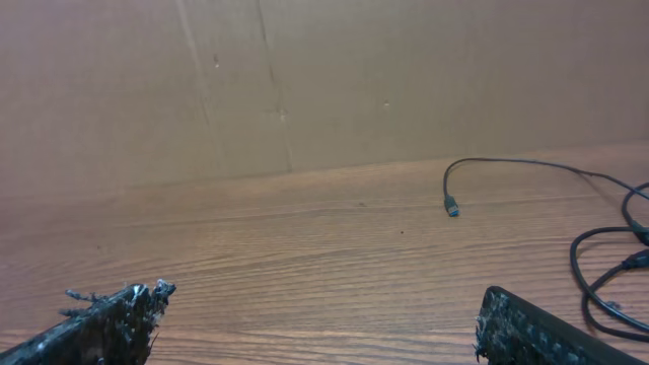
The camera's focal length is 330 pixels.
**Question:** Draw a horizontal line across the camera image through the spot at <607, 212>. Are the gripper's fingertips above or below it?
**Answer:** Below.

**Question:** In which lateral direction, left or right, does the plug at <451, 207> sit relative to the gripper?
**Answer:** Right.

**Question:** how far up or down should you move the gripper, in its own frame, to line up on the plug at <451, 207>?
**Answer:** 14.9 centimetres down.

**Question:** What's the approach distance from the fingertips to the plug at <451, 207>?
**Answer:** 32.4 centimetres.

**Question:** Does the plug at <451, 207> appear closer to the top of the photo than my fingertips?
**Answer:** Yes.

